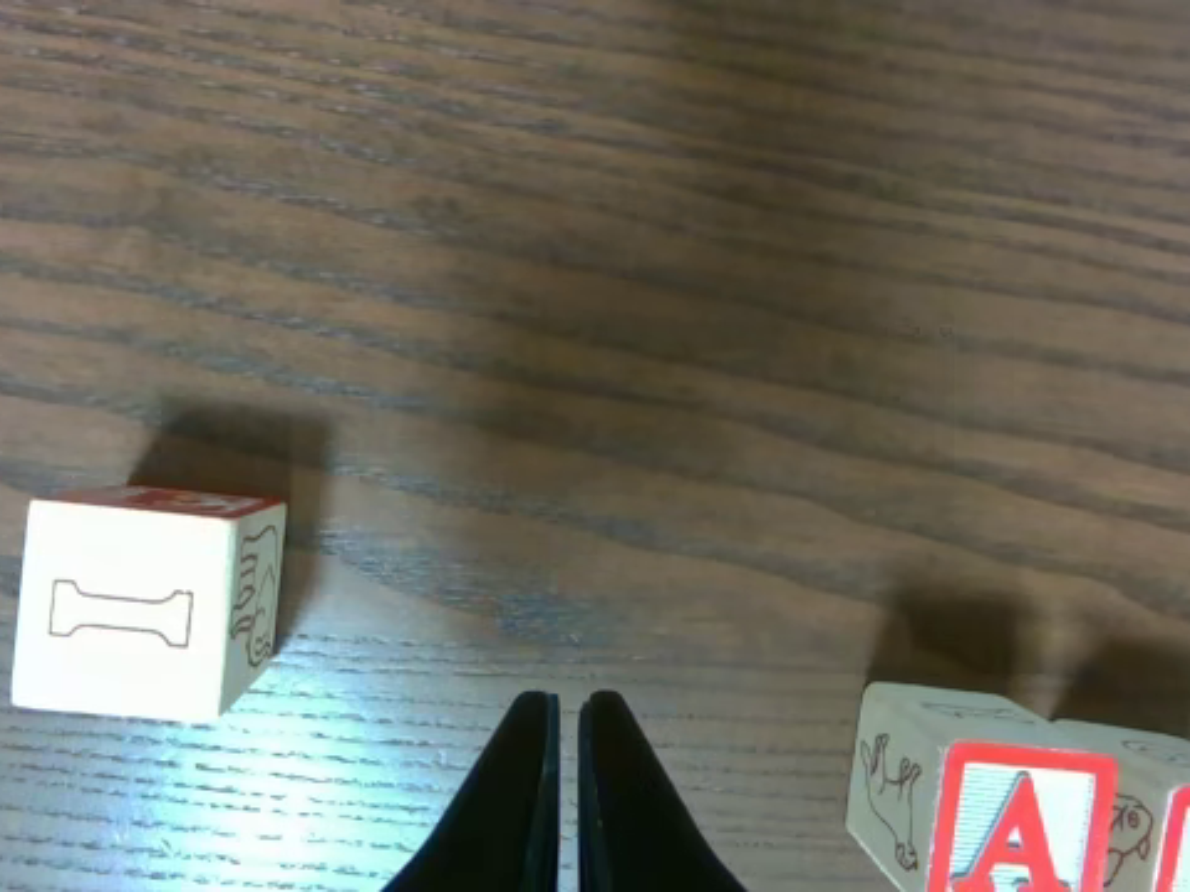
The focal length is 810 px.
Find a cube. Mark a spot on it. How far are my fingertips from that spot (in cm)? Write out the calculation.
Where the fingertips would meet: at (556, 732), depth: about 9.5 cm
Cube: at (152, 561), depth: about 11.5 cm
Forward = object depth - fingertip depth = 11.5 - 9.5 = 2.0 cm
Right of the fingertips: about -5.8 cm
Down from the fingertips: about -1.7 cm
Distance = sqrt(forward^2 + right^2 + down^2) = sqrt(2.0^2 + (-5.8)^2 + (-1.7)^2) = 6.4 cm
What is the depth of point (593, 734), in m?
0.080
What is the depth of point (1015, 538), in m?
0.158
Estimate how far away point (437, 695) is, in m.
0.150
